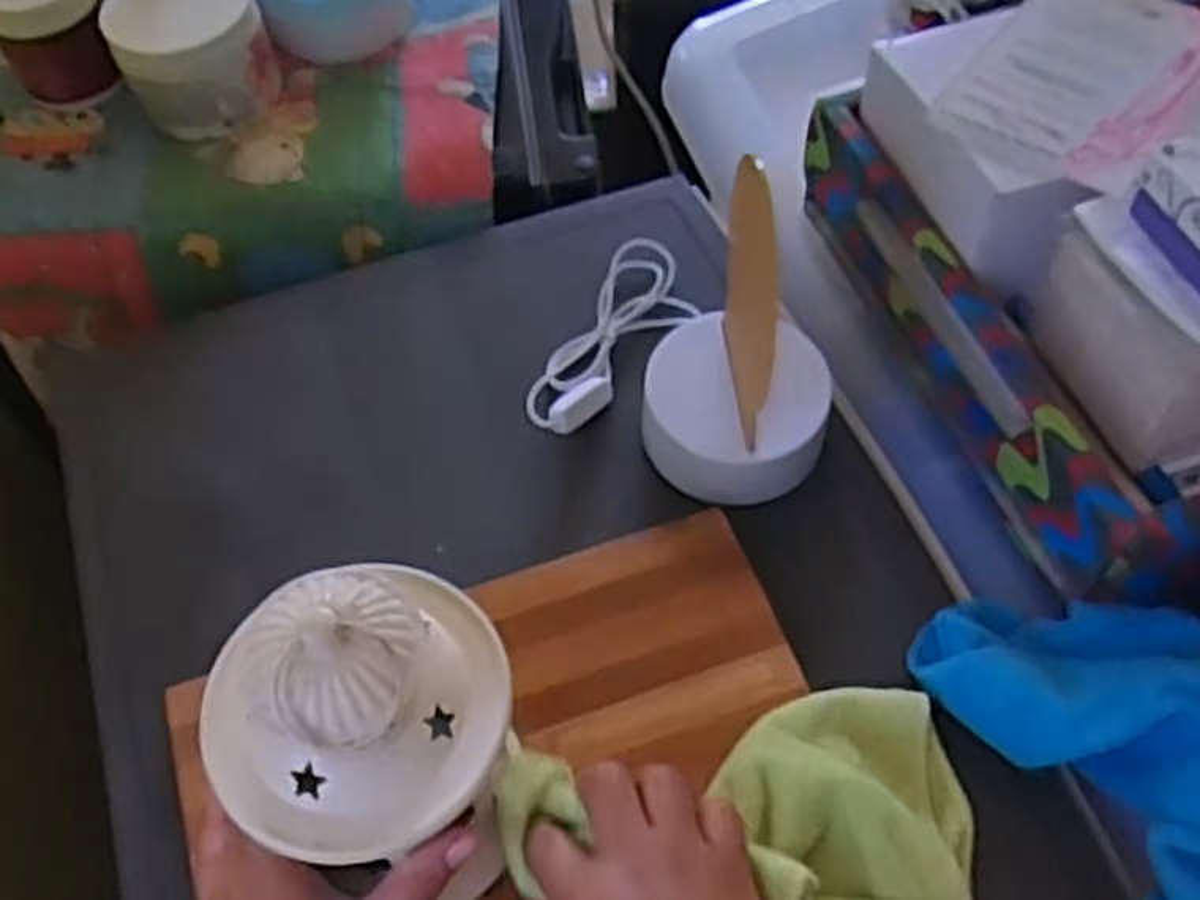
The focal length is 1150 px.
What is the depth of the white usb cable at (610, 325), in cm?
64.1
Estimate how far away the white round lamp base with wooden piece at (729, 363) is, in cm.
58.3
